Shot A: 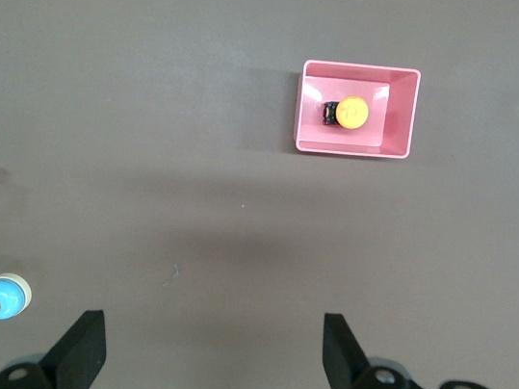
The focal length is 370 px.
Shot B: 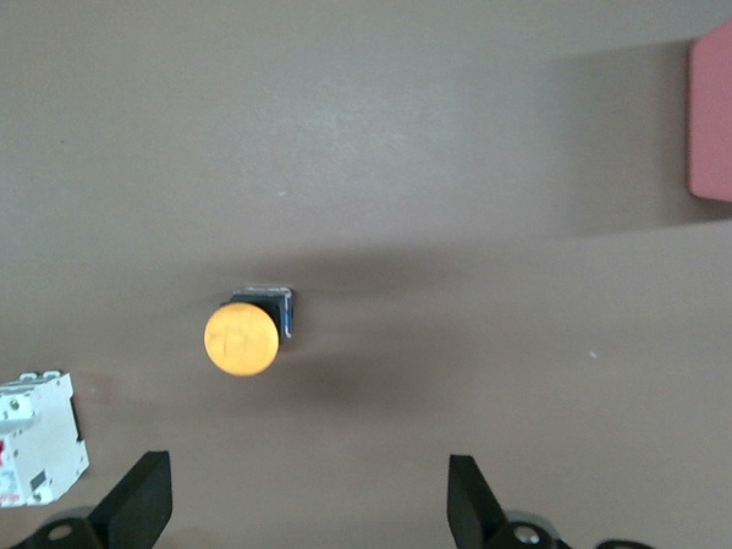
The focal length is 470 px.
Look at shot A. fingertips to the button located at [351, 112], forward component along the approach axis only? 294 mm
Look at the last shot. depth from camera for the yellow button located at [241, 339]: 247 mm
